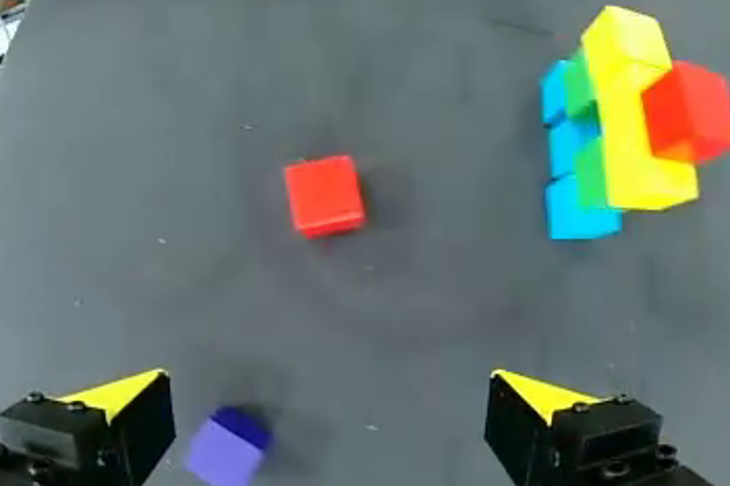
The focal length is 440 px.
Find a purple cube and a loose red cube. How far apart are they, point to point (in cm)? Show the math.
Purple cube: pixel (225, 453), depth ≈ 17.2 cm
Loose red cube: pixel (326, 196), depth ≈ 19.5 cm
Difference in the image plane ≈ 12.4 cm
Depth difference = 19.5 − 17.2 = 2.3 cm
Total distance = √(difference in the image plane² + depth difference²) = √(12.4² + 2.3²) = 12.6 cm
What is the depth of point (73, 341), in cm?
20.9
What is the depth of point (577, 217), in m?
0.20
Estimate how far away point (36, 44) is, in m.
0.24
